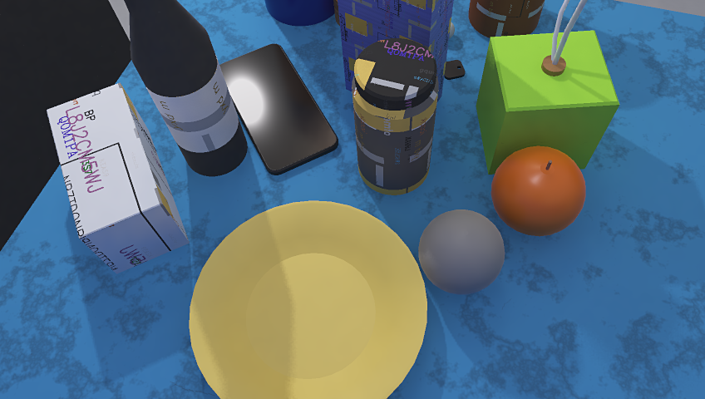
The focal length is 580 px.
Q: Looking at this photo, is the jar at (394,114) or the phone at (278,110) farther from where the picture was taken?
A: phone
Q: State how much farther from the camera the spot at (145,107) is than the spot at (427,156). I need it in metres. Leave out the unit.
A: 0.098
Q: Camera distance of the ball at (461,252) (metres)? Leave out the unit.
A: 0.425
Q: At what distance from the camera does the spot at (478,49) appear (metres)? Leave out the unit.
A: 0.606
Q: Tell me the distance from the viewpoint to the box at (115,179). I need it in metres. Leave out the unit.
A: 0.462
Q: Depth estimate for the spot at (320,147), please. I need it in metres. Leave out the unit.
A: 0.545
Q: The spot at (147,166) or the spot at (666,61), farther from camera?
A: spot at (666,61)
